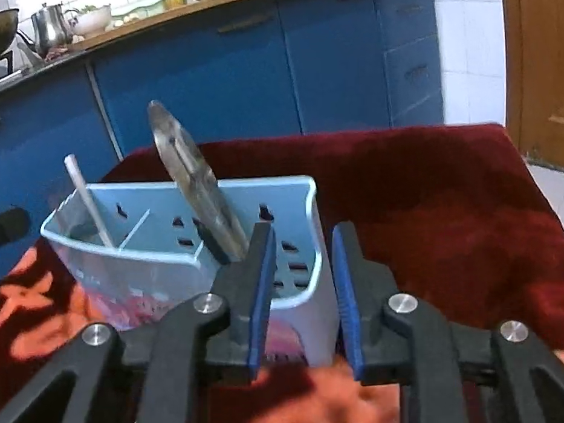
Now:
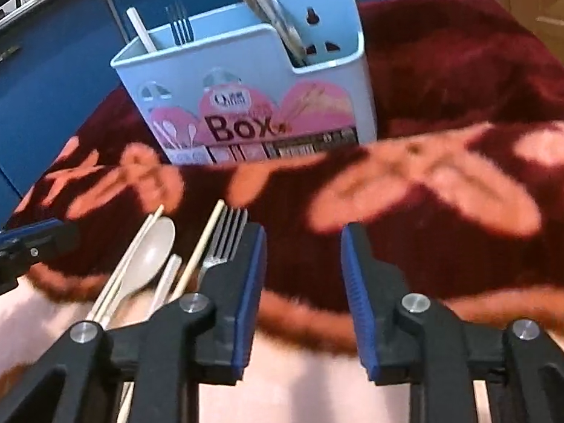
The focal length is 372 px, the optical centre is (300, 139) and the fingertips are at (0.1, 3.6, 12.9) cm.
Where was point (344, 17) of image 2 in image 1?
[302, 221]
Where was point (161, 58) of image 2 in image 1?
[83, 251]
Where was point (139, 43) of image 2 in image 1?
[79, 199]
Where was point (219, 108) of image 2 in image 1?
[148, 312]
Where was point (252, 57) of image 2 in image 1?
[174, 286]
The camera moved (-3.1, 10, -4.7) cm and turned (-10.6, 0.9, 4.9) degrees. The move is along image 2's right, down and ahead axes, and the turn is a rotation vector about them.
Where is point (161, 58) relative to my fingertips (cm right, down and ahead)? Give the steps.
Match in image 1: (83, 251)
Lens distortion: too large to triangulate
Depth by eye ~ 24.6 cm
Right of the camera ~ -9.9 cm
Down from the camera ~ -5.7 cm
From the fingertips = (right, down, depth) - fingertips = (-9.9, -5.7, 24.6) - (0.1, 3.6, 12.9) = (-10.0, -9.3, 11.7) cm
Between the fingers? no
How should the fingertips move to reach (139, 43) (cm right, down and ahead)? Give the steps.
Match in image 1: (79, 199)
Lens distortion: too large to triangulate
Depth by eye ~ 30.2 cm
Right of the camera ~ -14.4 cm
Down from the camera ~ -8.6 cm
From the fingertips = (right, down, depth) - fingertips = (-14.4, -8.6, 30.2) - (0.1, 3.6, 12.9) = (-14.5, -12.2, 17.3) cm
Between the fingers? no
